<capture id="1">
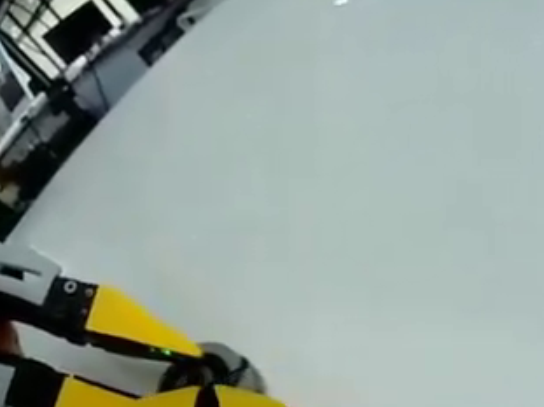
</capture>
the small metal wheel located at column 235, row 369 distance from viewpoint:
12.6 cm
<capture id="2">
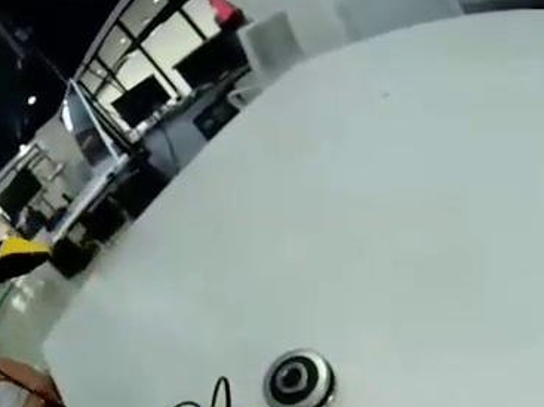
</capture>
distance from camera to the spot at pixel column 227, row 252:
33.8 cm
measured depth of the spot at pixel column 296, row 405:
14.3 cm
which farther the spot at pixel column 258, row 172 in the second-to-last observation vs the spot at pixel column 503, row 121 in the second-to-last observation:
the spot at pixel column 258, row 172 in the second-to-last observation
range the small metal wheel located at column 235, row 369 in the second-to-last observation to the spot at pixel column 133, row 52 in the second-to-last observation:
219.0 cm
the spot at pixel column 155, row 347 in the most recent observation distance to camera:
26.8 cm
